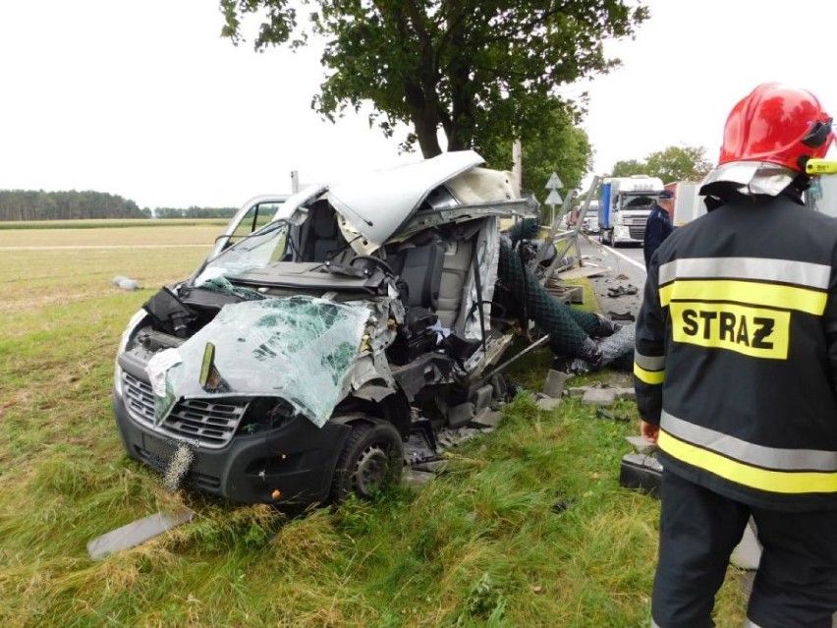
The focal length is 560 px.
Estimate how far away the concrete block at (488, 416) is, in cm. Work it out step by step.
Edge pixels: (472, 419), (502, 417)
Physical size ~ 24.0 cm
Size in pixels = sqrt((502 - 472)**2 + (419 - 417)**2) = 30 px
Distance = focal length * physical size / size in pixels = 560 * 24.0 / 30 = 448.0 cm
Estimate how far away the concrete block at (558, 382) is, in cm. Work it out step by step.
Edge pixels: (560, 371), (550, 398)
Physical size ~ 26.0 cm
Size in pixels = sqrt((560 - 550)**2 + (398 - 371)**2) = 29 px
Distance = focal length * physical size / size in pixels = 560 * 26.0 / 29 = 502.1 cm
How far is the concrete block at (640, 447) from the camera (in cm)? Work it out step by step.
Edge pixels: (625, 440), (655, 446)
Physical size ~ 19.9 cm
Size in pixels = sqrt((655 - 625)**2 + (446 - 440)**2) = 31 px
Distance = focal length * physical size / size in pixels = 560 * 19.9 / 31 = 359.5 cm
